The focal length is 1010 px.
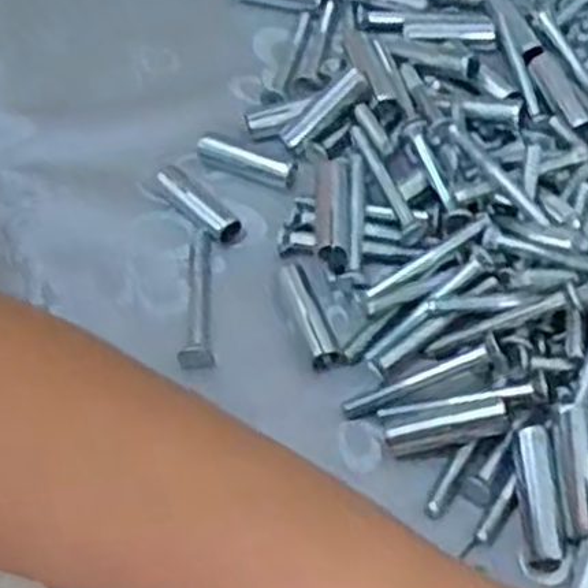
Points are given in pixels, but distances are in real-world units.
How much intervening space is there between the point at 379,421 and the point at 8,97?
0.736 ft

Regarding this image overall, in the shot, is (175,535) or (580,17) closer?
(175,535)

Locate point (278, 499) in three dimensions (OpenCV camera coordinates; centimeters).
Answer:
(-0.4, 5.2, 25.9)

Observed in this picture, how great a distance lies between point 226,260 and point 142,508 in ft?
0.41

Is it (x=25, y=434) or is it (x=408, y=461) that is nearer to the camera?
(x=25, y=434)

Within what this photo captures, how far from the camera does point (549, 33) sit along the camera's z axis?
414mm

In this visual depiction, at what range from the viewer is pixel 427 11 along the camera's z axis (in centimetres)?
43.2

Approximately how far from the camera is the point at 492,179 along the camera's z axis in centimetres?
35.6

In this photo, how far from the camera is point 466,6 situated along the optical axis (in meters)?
0.43

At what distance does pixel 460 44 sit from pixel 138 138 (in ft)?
0.45

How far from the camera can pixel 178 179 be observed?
38.8cm

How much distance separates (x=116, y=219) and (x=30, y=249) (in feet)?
0.11

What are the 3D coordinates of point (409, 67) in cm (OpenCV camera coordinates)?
(4.8, -9.3, 41.0)

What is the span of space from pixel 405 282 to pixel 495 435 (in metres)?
0.06

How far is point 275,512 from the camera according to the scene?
0.26 m

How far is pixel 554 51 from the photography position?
41.6 cm

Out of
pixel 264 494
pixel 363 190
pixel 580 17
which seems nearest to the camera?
pixel 264 494

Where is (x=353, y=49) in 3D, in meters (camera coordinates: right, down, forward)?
(0.025, -0.101, 0.414)

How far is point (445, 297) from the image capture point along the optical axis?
0.34 metres

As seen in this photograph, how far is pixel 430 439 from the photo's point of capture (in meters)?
0.32

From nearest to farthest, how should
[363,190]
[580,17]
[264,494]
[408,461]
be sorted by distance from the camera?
[264,494]
[408,461]
[363,190]
[580,17]

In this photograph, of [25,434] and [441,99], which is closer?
[25,434]
